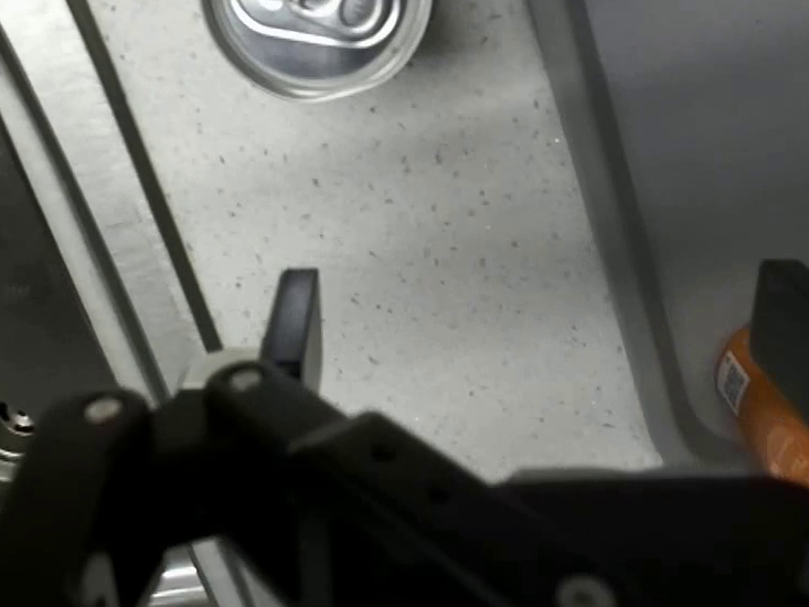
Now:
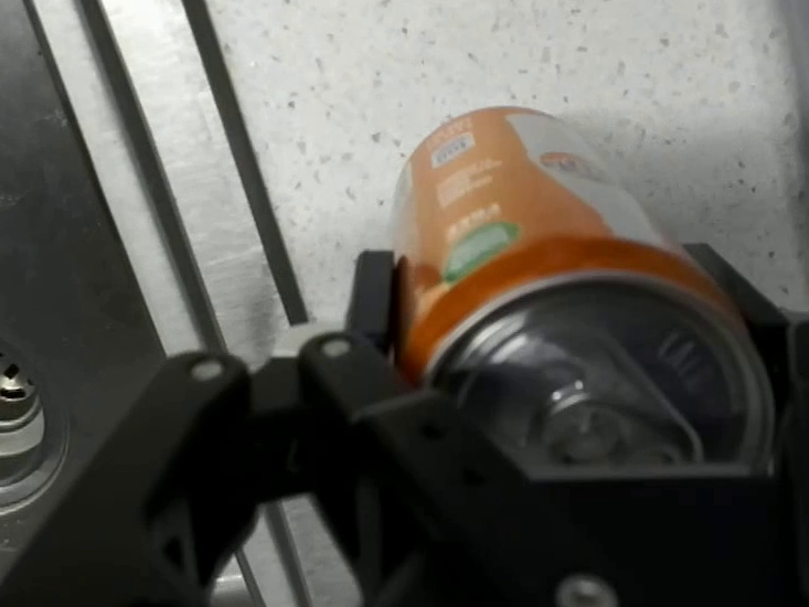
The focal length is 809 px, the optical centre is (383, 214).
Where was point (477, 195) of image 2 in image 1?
hidden
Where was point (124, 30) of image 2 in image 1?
[110, 236]
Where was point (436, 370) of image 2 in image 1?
moved
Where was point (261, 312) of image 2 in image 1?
hidden
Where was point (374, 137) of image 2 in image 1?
hidden
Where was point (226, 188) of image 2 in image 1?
[190, 343]
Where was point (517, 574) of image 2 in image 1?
on the gripper
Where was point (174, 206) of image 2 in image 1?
[151, 353]
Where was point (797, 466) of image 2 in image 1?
on the gripper
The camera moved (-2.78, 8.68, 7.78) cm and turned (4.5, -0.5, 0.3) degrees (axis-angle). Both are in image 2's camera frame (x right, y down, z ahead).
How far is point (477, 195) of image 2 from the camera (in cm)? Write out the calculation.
Match in image 1: hidden, so can't triangulate
Estimated depth ≈ 15.2 cm
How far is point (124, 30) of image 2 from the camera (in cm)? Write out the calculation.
Match in image 1: (110, 236)
Lens distortion: small
Without the rotation = (110, 236) rotated by (-4.5, 0.5, -0.3) degrees = (117, 301)
Parallax in y = 301 - 30 = 271 px
Pixels from centre = 301 - 214 = 87 px
Depth = (focal length * move down - pixels from centre * move ahead) / parallax = (809 * 8.68 - 87 * 7.78) / 271 = (7022.12 - 676.86) / 271 = 6345.26 / 271 = 23.4 cm
